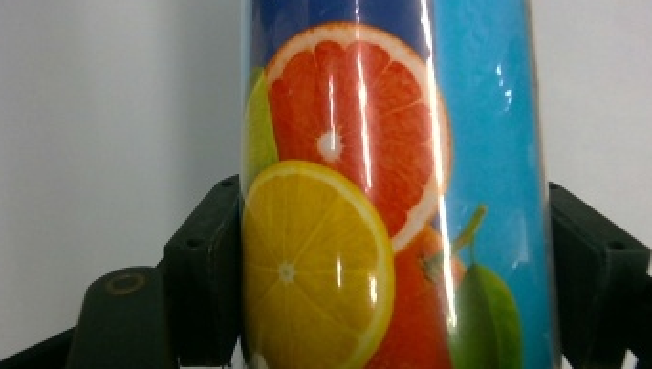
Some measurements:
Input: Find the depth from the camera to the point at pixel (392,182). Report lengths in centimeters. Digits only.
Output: 6.4
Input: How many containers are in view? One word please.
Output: One
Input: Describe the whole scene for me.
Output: A shiny blue cylindrical container printed with citrus fruit and green leaves sits between two black gripper fingers. The fingers are on its left and right sides. The background is a plain light grey surface.
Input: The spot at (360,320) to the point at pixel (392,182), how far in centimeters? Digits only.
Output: 2.1
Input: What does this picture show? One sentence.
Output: It shows a close-up of a glossy blue cylinder with citrus fruit artwork between the black fingers of a gripper.
